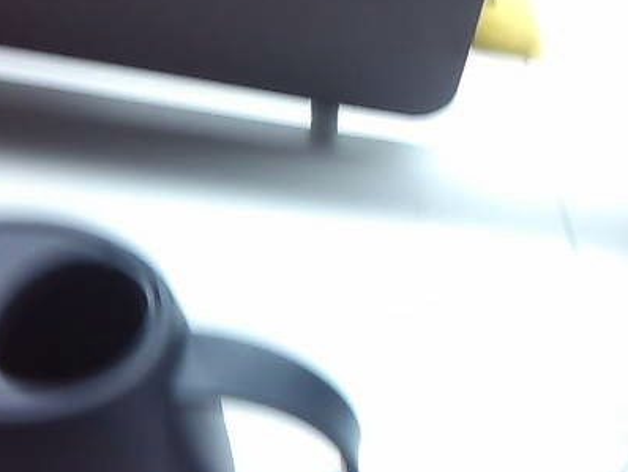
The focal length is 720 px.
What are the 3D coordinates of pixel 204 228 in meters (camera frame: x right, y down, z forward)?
(-0.073, -0.005, 0.493)

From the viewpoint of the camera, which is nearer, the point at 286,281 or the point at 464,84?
the point at 286,281

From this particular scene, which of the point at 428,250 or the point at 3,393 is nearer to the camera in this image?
the point at 3,393

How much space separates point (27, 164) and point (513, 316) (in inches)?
13.66

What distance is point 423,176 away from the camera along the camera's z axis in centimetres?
56.6

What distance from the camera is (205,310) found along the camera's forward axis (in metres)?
0.439

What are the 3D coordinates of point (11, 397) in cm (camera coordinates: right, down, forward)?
(-7.5, 4.0, 19.3)

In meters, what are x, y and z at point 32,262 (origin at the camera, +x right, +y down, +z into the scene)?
(-0.084, 0.008, 0.230)

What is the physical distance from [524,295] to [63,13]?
15.22 inches

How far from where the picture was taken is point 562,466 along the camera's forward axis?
1.252 feet

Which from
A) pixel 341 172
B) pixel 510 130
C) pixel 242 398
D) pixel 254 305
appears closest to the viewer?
pixel 242 398

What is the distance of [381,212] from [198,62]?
0.599 ft

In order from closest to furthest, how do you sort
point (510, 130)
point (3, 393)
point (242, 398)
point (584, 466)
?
point (3, 393) < point (242, 398) < point (584, 466) < point (510, 130)

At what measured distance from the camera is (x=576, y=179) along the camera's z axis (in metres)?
0.588

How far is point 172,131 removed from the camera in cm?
57.1

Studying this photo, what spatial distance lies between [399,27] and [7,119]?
29.6cm

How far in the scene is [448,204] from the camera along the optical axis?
54.3cm

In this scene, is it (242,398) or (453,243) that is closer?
(242,398)

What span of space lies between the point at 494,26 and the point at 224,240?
0.411 meters

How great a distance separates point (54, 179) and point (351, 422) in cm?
34.3

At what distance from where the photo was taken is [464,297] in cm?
47.0

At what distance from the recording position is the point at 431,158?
586mm

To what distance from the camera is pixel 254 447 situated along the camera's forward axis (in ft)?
1.231
